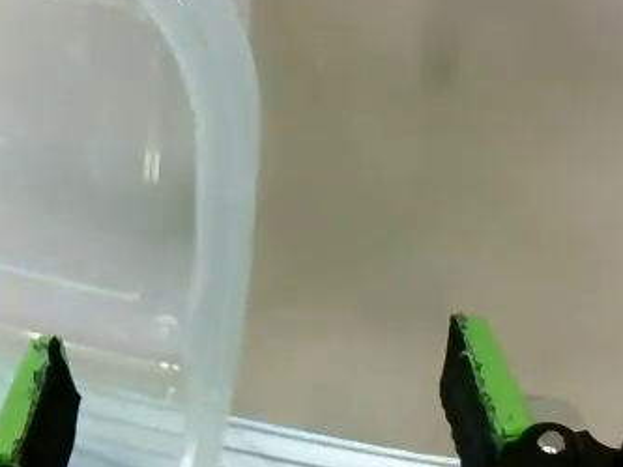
**Question:** Need to know the nearer one: the spot at pixel x=304, y=368 or the spot at pixel x=552, y=77. Tell me briefly.
**Answer:** The spot at pixel x=552, y=77, by the look of it.

**Question:** Which one is closer to the lens, the spot at pixel x=594, y=383 or the spot at pixel x=294, y=10, in this image? Answer in a sentence.
**Answer:** The spot at pixel x=294, y=10 is in front.

**Question:** Does the spot at pixel x=158, y=19 or the spot at pixel x=391, y=339 sit farther from the camera? Answer in a sentence.
**Answer:** The spot at pixel x=391, y=339 lies farther out.

